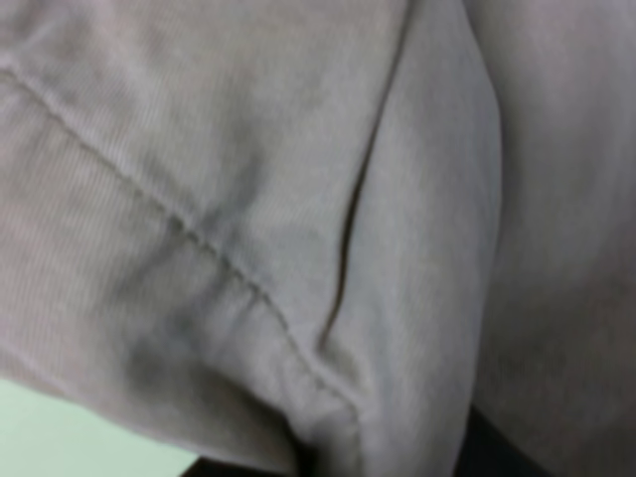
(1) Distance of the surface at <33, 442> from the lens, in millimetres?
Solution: Maybe 244mm.
